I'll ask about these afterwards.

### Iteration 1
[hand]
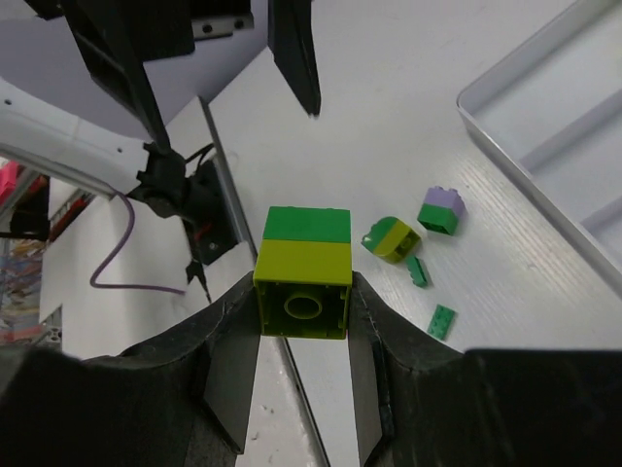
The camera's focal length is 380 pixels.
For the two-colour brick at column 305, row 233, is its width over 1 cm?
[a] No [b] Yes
[b] Yes
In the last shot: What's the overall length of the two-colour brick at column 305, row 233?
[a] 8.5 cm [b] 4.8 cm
[b] 4.8 cm

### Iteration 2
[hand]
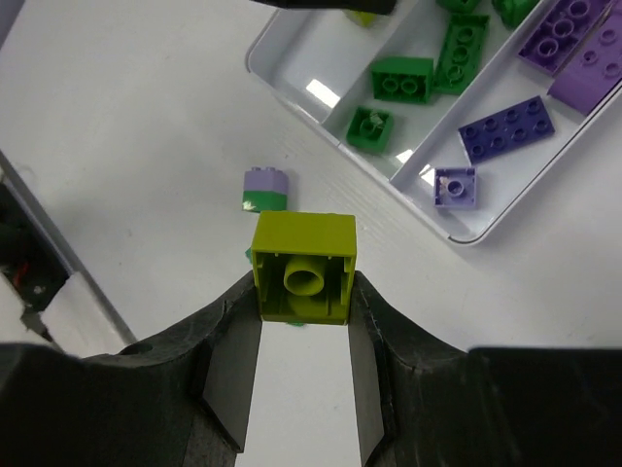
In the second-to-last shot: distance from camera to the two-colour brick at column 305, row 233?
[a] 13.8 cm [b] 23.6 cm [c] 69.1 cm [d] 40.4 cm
[a] 13.8 cm
